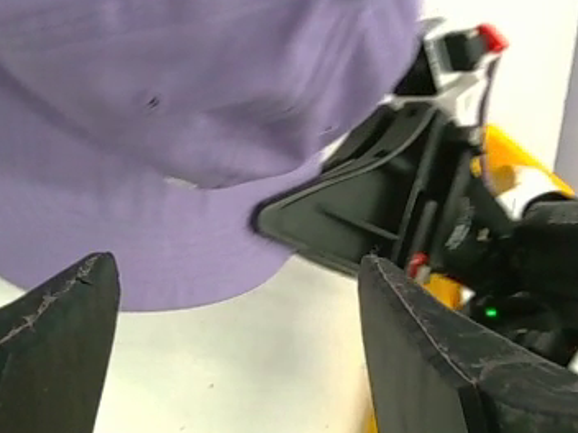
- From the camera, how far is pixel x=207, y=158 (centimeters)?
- Depth: 21.8 centimeters.
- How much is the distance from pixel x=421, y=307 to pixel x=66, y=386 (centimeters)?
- Roughly 6.2 centimeters.
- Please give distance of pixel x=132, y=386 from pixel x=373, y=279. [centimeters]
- My estimate is 35.7 centimeters.
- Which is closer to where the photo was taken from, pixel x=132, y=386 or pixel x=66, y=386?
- Pixel x=66, y=386.
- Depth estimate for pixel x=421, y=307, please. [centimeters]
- 10.9 centimeters.
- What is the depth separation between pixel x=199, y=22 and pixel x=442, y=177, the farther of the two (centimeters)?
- Just about 18.3 centimeters.
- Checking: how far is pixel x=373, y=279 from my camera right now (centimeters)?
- Roughly 13.1 centimeters.
